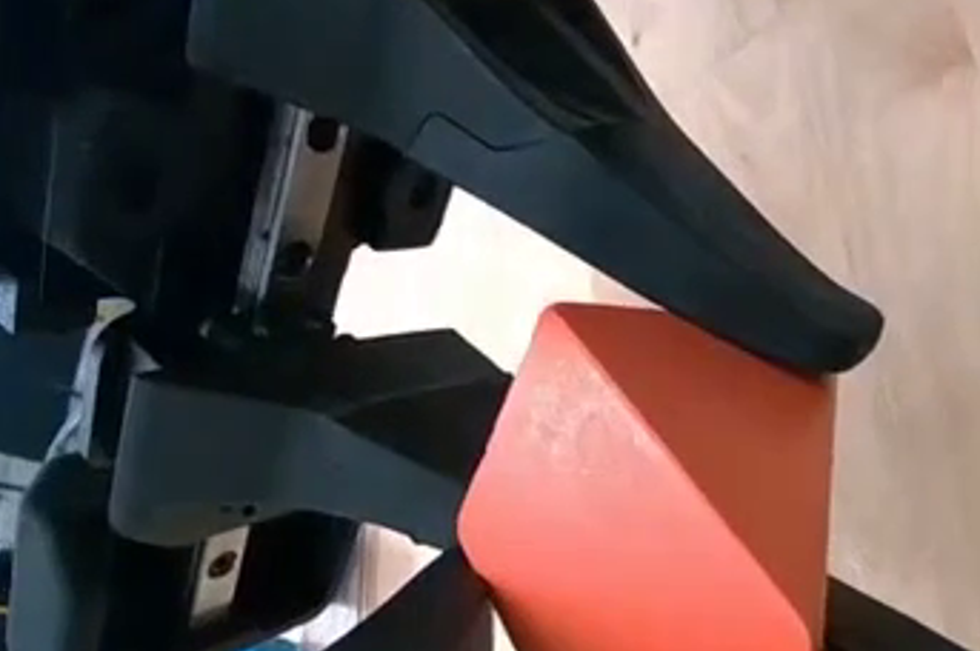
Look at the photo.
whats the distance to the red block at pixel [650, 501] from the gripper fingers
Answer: Approximately 1.3 in.
